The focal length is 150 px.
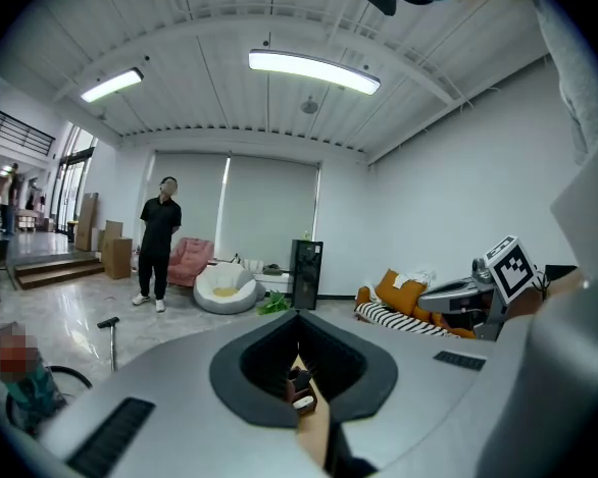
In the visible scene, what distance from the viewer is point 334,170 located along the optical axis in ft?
9.19

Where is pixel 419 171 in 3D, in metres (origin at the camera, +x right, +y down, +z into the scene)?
(1.706, -0.937, 1.748)

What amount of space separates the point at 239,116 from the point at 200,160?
1.17m

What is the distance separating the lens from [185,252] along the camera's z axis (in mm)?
2262

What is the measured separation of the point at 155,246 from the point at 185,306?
0.90 metres

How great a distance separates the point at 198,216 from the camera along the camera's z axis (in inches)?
99.23

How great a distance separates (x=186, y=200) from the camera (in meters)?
2.46

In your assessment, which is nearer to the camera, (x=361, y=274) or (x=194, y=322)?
(x=194, y=322)

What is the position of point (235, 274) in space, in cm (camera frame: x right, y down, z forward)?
(-99.7, 56.5, 228.2)

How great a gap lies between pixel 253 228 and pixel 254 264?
641 millimetres

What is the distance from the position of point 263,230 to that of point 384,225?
2.13 m

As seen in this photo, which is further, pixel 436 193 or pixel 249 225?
pixel 249 225

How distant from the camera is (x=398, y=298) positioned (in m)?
1.48

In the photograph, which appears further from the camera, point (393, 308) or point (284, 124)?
point (284, 124)

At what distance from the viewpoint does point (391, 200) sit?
233.0 centimetres

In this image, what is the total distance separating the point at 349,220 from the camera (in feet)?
9.33

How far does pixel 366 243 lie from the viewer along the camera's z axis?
2.90m
